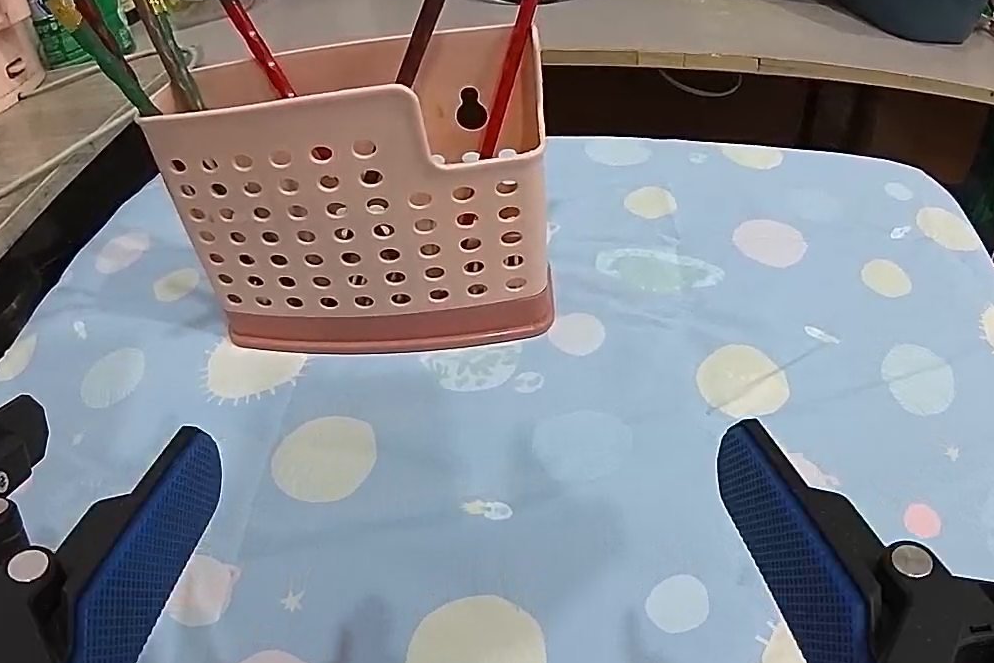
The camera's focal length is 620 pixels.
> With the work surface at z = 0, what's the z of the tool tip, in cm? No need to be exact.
approx. 13 cm
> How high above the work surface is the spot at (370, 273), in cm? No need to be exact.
approx. 5 cm
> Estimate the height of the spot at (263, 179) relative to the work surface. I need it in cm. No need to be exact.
approx. 11 cm
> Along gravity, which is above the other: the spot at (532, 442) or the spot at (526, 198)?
the spot at (526, 198)
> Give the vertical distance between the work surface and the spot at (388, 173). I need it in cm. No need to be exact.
approx. 10 cm
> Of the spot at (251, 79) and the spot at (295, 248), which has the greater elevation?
the spot at (251, 79)
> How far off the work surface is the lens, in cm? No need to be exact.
approx. 24 cm
